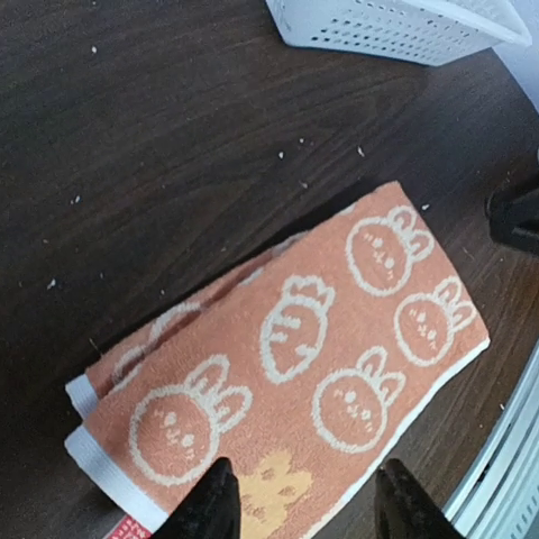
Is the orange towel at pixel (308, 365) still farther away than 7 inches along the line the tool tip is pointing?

no

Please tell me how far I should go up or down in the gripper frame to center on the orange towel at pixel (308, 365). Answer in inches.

1.5 inches down

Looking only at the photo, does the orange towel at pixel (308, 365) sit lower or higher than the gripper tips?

higher

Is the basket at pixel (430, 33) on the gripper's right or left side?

right

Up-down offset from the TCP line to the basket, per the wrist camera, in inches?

6.7 inches up

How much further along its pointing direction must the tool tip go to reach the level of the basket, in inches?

10.1 inches

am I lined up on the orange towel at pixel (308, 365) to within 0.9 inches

no

